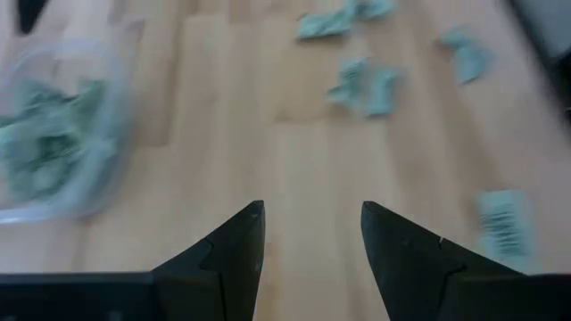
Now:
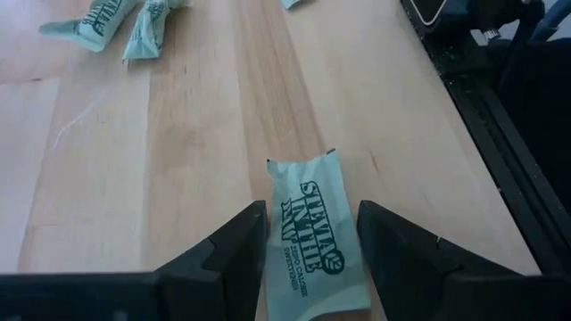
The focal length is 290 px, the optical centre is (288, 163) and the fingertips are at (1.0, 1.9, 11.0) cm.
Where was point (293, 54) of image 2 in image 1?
[470, 117]
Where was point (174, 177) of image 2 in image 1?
[409, 194]
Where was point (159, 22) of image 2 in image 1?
[388, 91]
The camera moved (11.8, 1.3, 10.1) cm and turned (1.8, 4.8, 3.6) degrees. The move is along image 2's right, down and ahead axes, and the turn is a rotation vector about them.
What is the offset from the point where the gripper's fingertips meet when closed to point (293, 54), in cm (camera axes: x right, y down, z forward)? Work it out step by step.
Same point in image 1: (470, 117)
Lens distortion: small
Without the rotation = (470, 117) rotated by (-1.8, -4.8, -3.6) degrees = (434, 118)
Parallax in x = 434 - 293 = 141 px
Pixels from centre = 434 - 288 = 146 px
Depth = (focal length · move right - pixels from centre · move ahead) / parallax = (290 · 11.8 - 146 · 10.1) / 141 = (3422 - 1474.6) / 141 = 1947.4 / 141 = 13.8 cm
Right of the camera = (x - centre x) · depth / focal length = (293 - 288) · 13.8 / 290 = 0.2 cm
Down from the camera = (y - centre y) · depth / focal length = (54 - 163) · 13.8 / 290 = -5.2 cm
From the fingertips = (right, down, depth) - fingertips = (0.2, -5.2, 13.8) - (1.0, 1.9, 11.0) = (-0.8, -7.1, 2.8) cm
Between the fingers? no
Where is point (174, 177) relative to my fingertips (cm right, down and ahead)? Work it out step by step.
Same point in image 1: (409, 194)
Lens distortion: small
Without the rotation = (409, 194) rotated by (-1.8, -4.8, -3.6) degrees = (384, 195)
Parallax in x = 384 - 174 = 210 px
Pixels from centre = 384 - 288 = 96 px
Depth = (focal length · move right - pixels from centre · move ahead) / parallax = (290 · 11.8 - 96 · 10.1) / 210 = (3422 - 969.6) / 210 = 2452.4 / 210 = 11.7 cm
Right of the camera = (x - centre x) · depth / focal length = (174 - 288) · 11.7 / 290 = -4.6 cm
Down from the camera = (y - centre y) · depth / focal length = (177 - 163) · 11.7 / 290 = 0.6 cm
From the fingertips = (right, down, depth) - fingertips = (-4.6, 0.6, 11.7) - (1.0, 1.9, 11.0) = (-5.6, -1.3, 0.7) cm
Between the fingers? no
